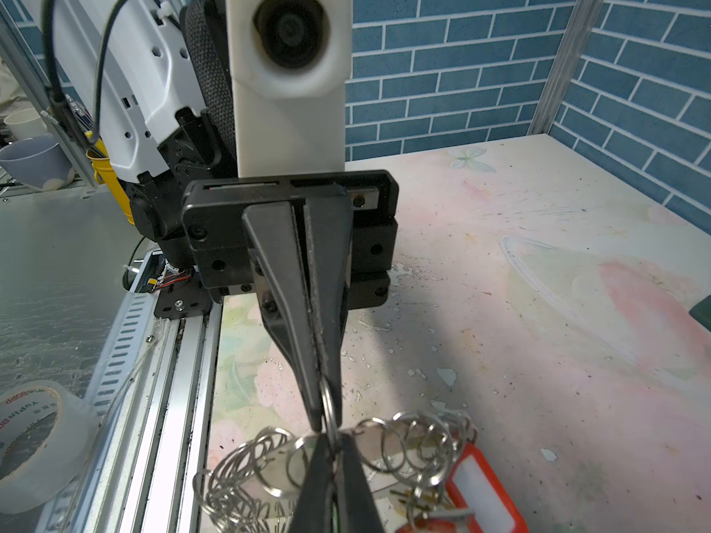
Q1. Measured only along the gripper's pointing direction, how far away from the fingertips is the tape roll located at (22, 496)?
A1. Still 8.6 cm.

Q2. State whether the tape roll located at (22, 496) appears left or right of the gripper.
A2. left

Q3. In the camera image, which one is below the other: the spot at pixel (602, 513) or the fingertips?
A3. In the camera image, the spot at pixel (602, 513) is below the fingertips.

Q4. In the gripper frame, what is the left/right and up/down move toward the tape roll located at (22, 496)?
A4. It's 25.2 cm left and 17.2 cm down in the gripper's frame.

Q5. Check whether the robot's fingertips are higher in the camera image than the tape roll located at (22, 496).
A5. Yes.

